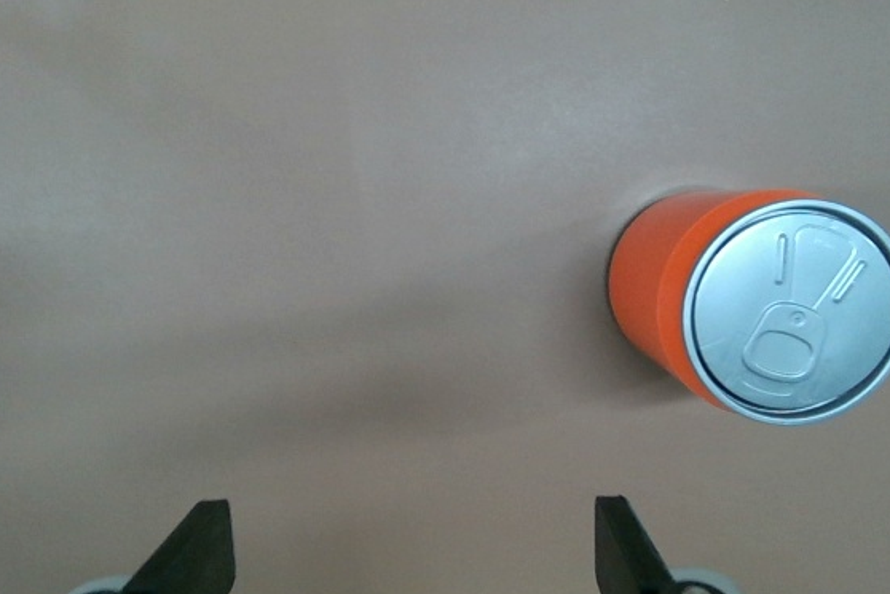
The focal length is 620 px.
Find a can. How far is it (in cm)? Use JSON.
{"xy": [767, 296], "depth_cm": 44.2}
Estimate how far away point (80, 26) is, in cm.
62.5
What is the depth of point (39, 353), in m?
0.679
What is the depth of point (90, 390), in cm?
68.3
